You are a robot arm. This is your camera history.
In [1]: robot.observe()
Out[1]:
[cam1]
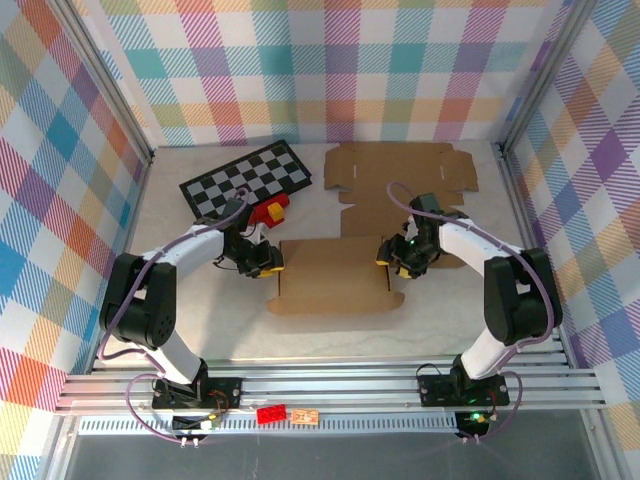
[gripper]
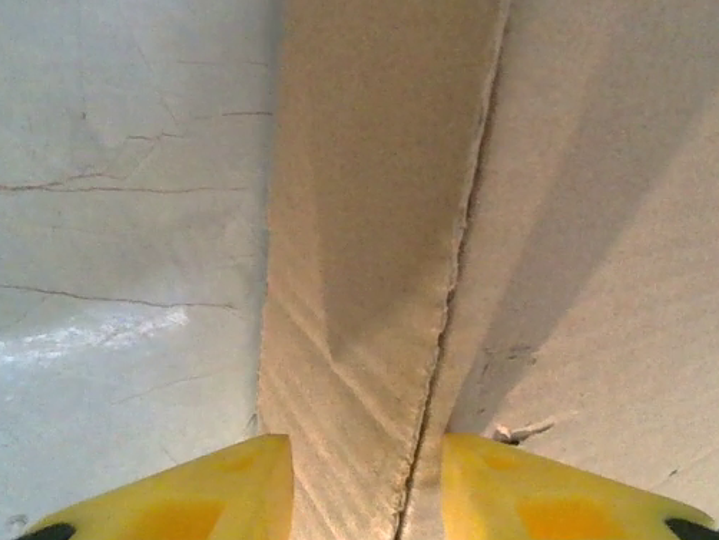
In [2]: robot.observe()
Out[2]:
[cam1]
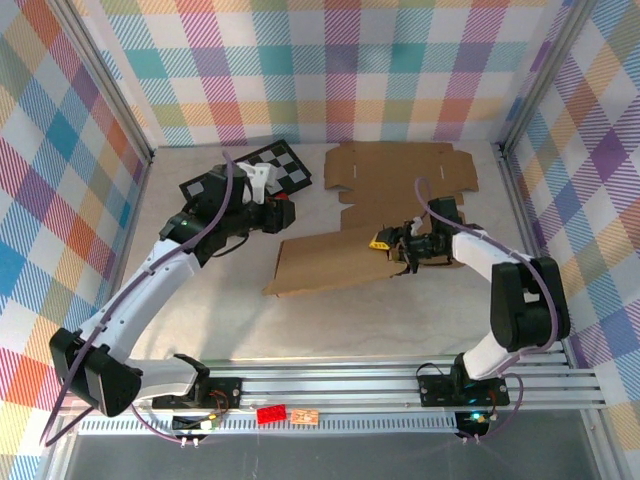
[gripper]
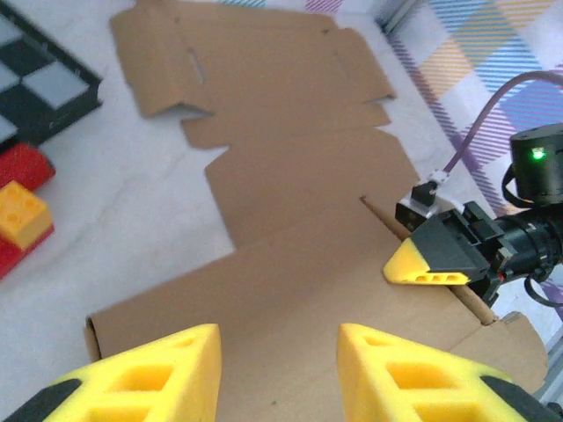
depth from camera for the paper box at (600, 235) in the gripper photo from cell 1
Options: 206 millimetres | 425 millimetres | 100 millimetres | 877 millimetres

100 millimetres

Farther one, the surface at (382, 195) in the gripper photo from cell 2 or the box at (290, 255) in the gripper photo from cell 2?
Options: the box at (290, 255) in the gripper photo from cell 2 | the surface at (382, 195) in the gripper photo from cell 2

the surface at (382, 195) in the gripper photo from cell 2

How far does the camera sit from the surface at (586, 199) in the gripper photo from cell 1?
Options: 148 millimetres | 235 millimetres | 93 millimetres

93 millimetres

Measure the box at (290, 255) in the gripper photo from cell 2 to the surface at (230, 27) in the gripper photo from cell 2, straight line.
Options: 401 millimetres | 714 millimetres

401 millimetres

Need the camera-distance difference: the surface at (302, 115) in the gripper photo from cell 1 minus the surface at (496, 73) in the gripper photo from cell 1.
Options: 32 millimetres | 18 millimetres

32 millimetres

